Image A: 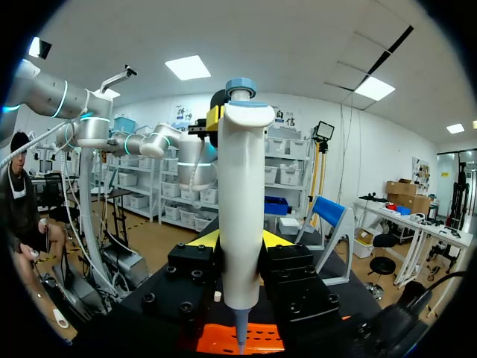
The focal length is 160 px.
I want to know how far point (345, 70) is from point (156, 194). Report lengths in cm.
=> 379 centimeters
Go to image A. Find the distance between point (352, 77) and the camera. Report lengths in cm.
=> 157 centimeters
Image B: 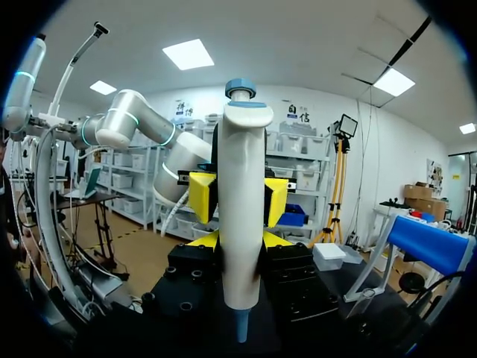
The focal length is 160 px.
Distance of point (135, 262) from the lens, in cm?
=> 123 centimeters
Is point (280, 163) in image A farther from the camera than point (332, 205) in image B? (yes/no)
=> yes
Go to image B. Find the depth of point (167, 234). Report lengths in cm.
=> 215 centimeters
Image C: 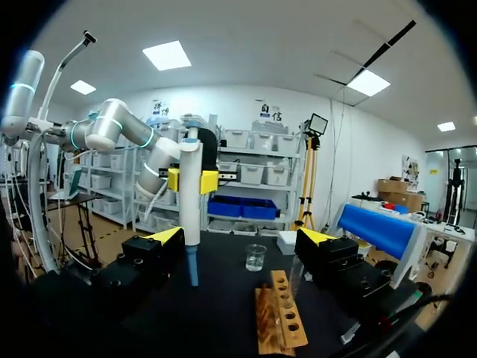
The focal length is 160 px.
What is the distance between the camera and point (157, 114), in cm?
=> 248 centimeters
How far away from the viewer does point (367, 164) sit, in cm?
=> 241 centimeters
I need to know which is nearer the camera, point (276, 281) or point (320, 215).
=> point (276, 281)
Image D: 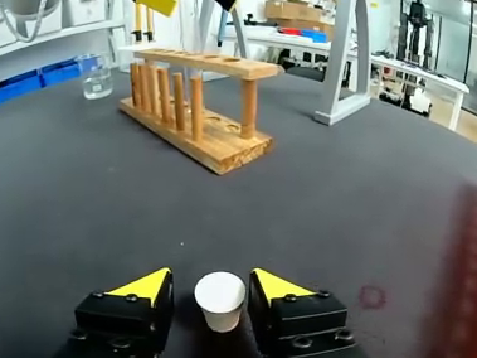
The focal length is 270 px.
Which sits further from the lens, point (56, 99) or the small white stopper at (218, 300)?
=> point (56, 99)
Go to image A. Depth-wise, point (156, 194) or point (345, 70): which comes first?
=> point (345, 70)
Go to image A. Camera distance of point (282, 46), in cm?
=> 137 centimeters
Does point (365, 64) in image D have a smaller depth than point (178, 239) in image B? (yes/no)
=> yes
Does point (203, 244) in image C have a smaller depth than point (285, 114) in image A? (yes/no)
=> yes
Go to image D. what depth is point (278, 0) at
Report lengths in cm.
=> 277 centimeters
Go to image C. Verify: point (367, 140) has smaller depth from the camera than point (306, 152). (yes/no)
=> no
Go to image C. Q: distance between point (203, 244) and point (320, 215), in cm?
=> 239 centimeters
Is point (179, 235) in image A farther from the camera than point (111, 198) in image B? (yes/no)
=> yes
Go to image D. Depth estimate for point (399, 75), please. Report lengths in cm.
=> 211 centimeters
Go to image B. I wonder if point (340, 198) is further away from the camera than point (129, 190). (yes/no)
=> no
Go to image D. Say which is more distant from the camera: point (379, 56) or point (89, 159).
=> point (379, 56)
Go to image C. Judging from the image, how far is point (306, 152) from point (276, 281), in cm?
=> 197 centimeters
